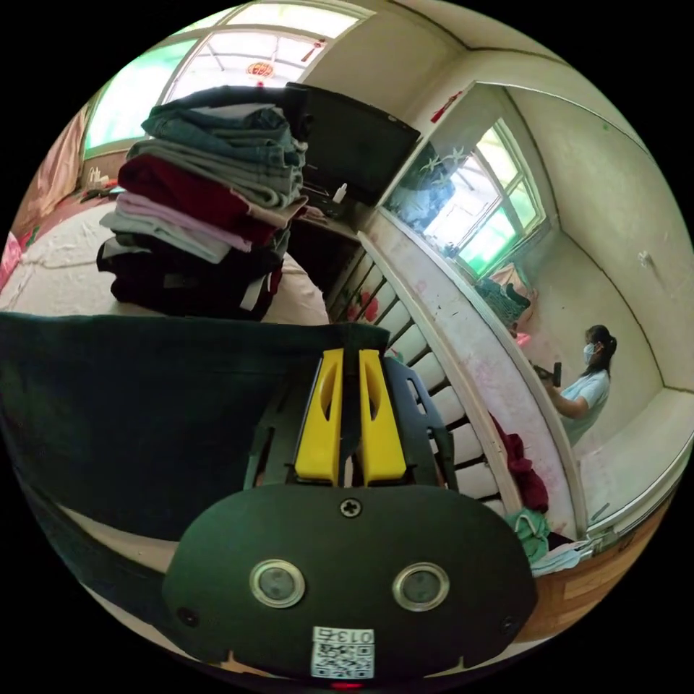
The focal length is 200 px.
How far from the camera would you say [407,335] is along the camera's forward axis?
28.34 inches

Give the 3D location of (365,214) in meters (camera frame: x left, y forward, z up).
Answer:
(-0.099, 1.064, 0.840)

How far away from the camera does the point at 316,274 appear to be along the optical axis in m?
1.11

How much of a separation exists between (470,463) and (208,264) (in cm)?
76.2

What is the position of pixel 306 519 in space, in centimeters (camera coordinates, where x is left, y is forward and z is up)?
(1.1, 4.1, -4.3)

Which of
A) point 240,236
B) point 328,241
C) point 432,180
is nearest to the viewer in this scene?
point 240,236

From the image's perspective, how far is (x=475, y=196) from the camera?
1.717 feet

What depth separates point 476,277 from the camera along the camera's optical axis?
56.5 centimetres

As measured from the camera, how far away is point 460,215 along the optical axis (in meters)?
0.59

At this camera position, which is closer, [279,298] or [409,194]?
[279,298]

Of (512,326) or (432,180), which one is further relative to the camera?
(432,180)

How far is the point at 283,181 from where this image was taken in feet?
0.77

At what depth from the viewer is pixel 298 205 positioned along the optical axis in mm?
338

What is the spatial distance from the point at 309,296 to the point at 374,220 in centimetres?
80.0

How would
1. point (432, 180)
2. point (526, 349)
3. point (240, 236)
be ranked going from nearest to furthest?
point (240, 236)
point (526, 349)
point (432, 180)

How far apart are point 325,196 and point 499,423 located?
128.2 centimetres

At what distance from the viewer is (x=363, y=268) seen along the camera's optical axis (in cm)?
96.0

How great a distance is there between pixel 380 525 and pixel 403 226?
1.03 meters

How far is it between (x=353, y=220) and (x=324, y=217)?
0.892ft

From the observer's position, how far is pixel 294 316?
0.44 metres

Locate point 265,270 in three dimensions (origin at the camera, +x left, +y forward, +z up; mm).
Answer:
(146, 319, 142)

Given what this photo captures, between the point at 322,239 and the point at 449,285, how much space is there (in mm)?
646

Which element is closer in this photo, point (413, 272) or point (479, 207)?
point (479, 207)
